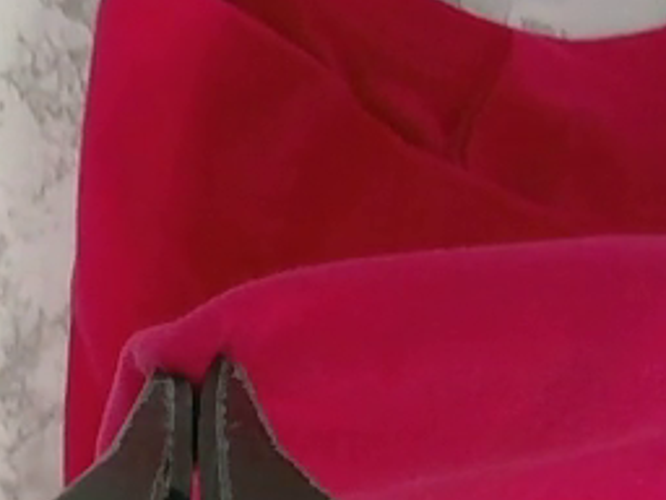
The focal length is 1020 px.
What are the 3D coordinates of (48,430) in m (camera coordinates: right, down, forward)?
(-0.084, 0.053, 0.292)

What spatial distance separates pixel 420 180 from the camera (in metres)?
0.293

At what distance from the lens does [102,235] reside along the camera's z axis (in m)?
0.272

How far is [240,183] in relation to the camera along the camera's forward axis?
278 mm

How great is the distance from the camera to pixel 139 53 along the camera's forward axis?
0.889 feet

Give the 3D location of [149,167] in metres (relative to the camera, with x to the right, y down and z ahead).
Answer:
(-0.050, -0.022, 0.271)

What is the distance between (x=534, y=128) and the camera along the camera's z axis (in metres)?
0.304

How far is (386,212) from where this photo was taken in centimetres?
28.9

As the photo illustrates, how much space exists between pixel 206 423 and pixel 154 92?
168 mm

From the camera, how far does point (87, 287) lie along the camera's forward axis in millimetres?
275

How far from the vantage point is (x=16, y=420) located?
289 millimetres

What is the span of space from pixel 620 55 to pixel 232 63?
0.392 ft

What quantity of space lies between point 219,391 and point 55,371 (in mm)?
174

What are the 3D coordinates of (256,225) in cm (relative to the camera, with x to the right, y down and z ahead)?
(-2.1, -0.7, 27.9)

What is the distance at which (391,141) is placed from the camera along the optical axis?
0.292 metres
